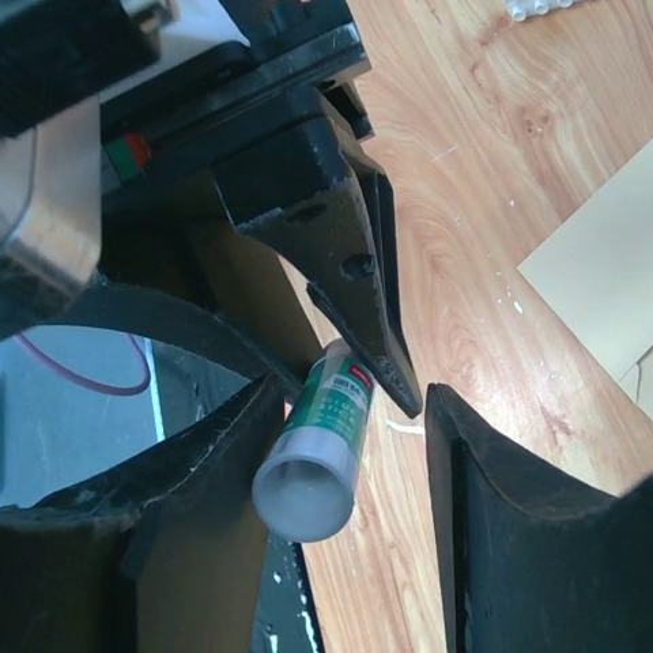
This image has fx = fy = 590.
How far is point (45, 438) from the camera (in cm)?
65.7
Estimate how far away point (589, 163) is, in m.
0.351
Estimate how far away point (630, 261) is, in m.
0.323
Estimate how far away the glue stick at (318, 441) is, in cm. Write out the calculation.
Physical size ≈ 1.7 cm
Endpoints: (286, 425), (359, 463)
Size in the image = sqrt((359 - 286)^2 + (463 - 425)^2) = 82 px
Depth = focal length * physical size / size in the image = 590 * 1.7 / 82 = 12.2 cm
